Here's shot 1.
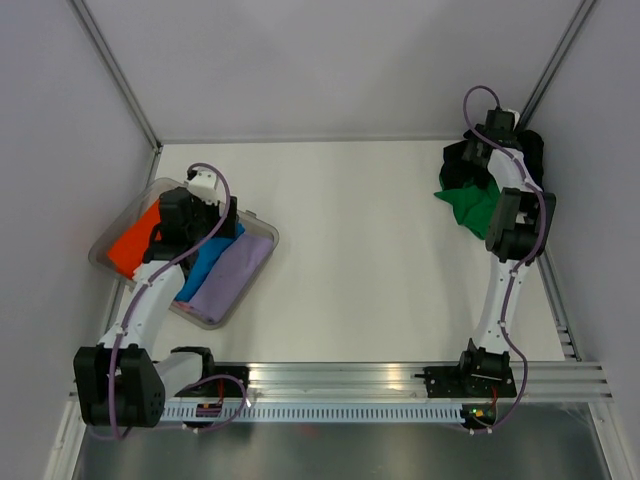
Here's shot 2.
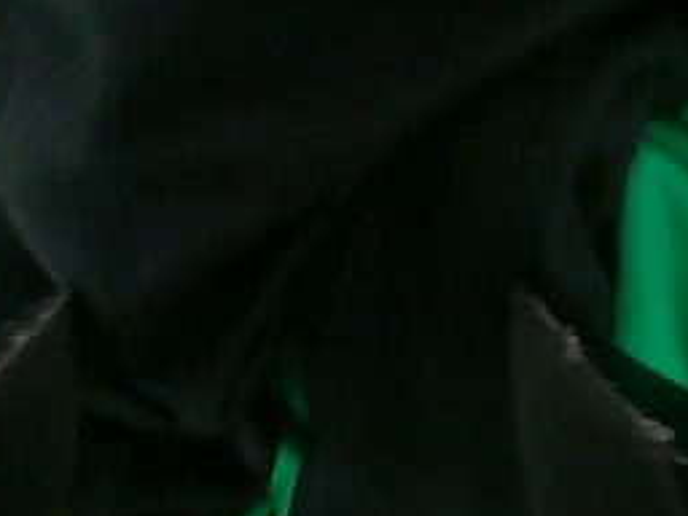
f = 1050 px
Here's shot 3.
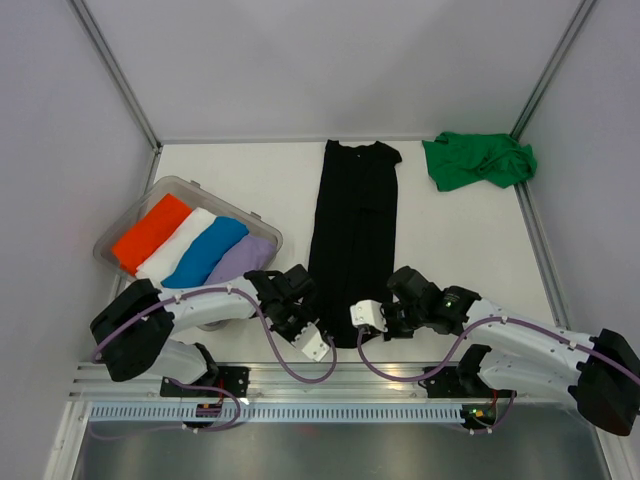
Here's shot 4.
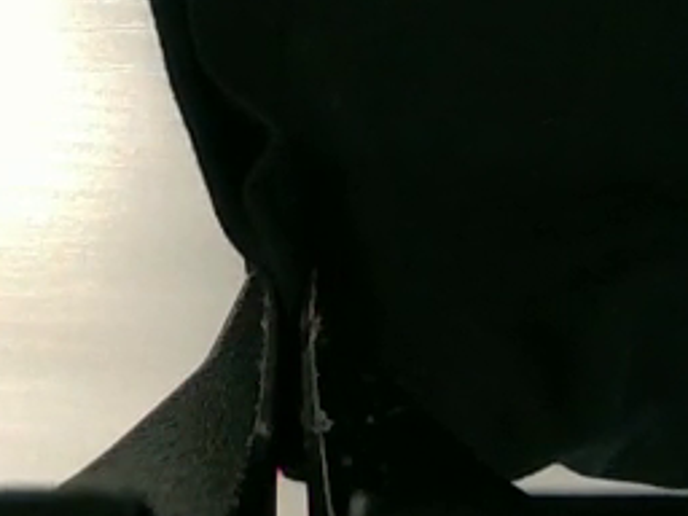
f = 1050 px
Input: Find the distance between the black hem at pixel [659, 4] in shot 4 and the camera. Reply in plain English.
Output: The black hem at pixel [659, 4] in shot 4 sits about 174 mm away.
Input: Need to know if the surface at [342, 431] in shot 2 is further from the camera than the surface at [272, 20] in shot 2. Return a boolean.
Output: True
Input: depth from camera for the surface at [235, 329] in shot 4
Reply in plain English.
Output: Estimated at 130 mm.
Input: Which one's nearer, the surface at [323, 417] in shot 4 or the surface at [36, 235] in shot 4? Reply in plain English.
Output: Closer: the surface at [323, 417] in shot 4
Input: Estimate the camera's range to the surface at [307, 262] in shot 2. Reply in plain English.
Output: Around 157 mm.
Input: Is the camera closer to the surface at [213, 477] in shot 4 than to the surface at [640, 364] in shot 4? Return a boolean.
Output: True
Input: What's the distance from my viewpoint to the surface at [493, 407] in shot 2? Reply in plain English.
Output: The depth is 154 mm.
